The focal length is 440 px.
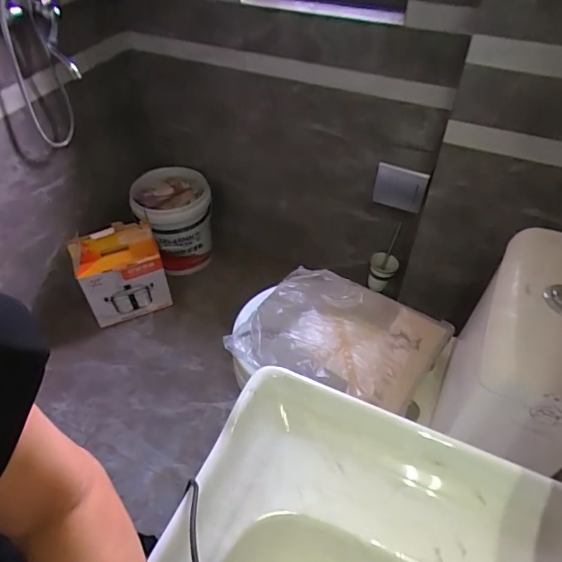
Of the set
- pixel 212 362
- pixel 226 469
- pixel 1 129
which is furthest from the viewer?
pixel 212 362

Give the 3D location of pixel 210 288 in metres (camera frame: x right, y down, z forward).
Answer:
(-0.281, 0.030, 1.770)

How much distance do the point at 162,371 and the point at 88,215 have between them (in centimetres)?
64.1

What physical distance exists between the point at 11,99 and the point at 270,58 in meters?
0.780

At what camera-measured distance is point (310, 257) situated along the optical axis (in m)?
1.927

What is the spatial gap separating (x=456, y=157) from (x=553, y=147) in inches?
8.27

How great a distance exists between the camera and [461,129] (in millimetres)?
1065

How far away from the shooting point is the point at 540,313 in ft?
2.205

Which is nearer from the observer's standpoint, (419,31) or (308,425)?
(308,425)

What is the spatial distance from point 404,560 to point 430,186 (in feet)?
3.290

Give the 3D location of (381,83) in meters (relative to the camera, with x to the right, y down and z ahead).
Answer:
(0.292, -0.573, 1.285)

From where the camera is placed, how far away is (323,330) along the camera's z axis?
1.064 m

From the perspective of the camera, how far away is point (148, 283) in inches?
65.55

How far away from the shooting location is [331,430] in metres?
0.544

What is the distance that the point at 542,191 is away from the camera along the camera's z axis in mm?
1099

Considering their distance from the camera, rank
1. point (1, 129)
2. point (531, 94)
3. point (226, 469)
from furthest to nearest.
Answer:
point (1, 129), point (531, 94), point (226, 469)

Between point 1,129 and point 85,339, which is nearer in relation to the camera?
point 1,129

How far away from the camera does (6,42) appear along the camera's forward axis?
1.218 meters

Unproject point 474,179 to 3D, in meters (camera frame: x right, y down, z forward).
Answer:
(0.500, -0.263, 1.147)

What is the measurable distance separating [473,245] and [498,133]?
37.7 cm

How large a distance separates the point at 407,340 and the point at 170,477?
83.3 centimetres

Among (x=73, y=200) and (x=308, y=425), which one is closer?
(x=308, y=425)

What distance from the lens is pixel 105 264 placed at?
157.8 centimetres
